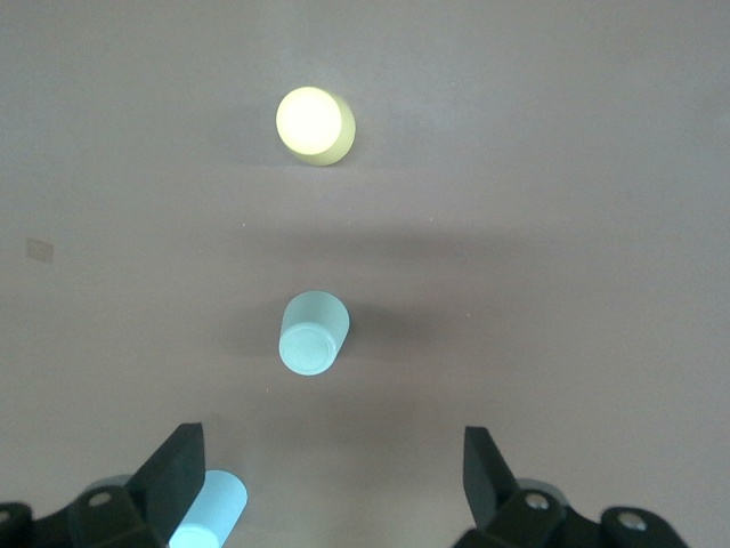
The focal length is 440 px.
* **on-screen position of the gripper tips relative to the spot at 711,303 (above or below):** below
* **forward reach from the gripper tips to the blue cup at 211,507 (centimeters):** 33
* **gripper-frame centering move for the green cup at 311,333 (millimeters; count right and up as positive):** (-40, -26)
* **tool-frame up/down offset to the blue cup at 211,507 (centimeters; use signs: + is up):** -25
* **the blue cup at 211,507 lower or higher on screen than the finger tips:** lower
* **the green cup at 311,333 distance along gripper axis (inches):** 10
